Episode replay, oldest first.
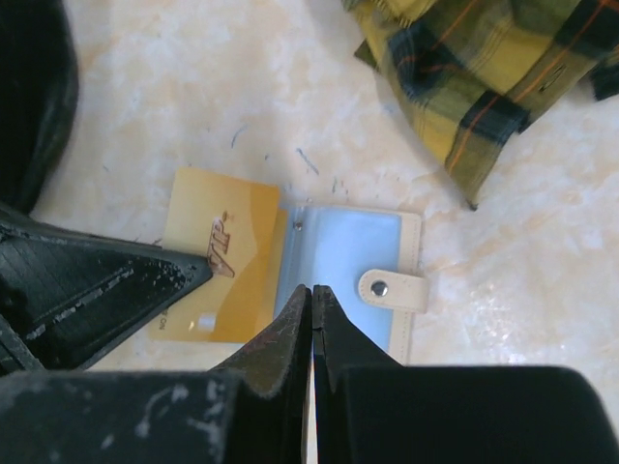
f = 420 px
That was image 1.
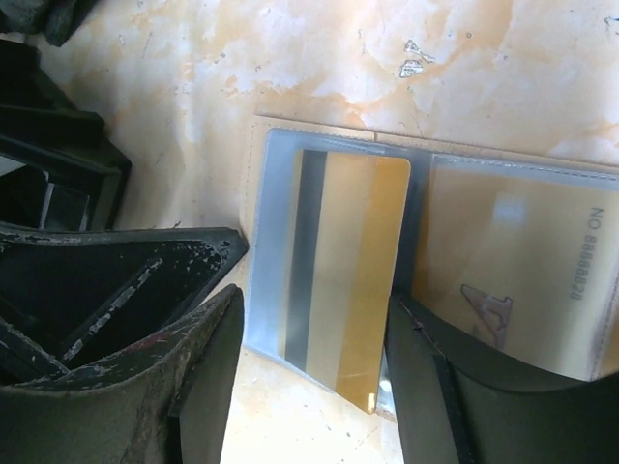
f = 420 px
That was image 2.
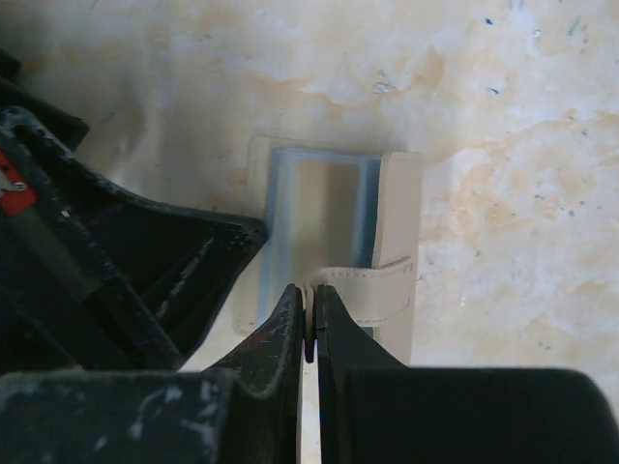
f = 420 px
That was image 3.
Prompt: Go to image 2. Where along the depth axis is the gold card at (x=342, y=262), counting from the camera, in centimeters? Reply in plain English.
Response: 15.4 centimeters.

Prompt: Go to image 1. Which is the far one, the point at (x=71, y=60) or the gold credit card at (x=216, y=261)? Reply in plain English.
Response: The point at (x=71, y=60), it's more distant.

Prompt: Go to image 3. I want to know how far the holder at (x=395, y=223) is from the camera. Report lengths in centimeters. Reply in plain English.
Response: Roughly 19.8 centimeters.

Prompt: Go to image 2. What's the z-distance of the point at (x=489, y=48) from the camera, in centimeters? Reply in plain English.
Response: Somewhere near 12.5 centimeters.

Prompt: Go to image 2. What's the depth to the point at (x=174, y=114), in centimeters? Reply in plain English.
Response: Around 21.0 centimeters.

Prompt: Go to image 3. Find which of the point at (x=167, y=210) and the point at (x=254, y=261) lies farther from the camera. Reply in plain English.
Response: The point at (x=254, y=261) lies farther out.

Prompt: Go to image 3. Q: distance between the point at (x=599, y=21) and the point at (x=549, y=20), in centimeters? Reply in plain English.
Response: Looks like 2.6 centimeters.

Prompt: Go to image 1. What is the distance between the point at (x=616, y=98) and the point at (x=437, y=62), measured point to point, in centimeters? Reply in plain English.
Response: That's roughly 12.1 centimeters.

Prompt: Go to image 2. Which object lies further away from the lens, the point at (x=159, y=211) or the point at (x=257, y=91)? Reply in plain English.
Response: The point at (x=159, y=211) is further.

